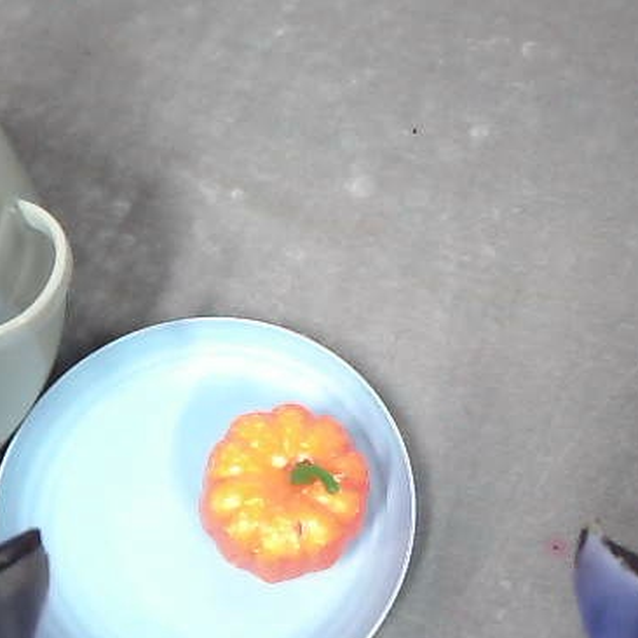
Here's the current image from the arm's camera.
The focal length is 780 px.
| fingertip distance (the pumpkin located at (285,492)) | 215 mm |
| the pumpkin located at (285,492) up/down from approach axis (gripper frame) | 92 mm down |
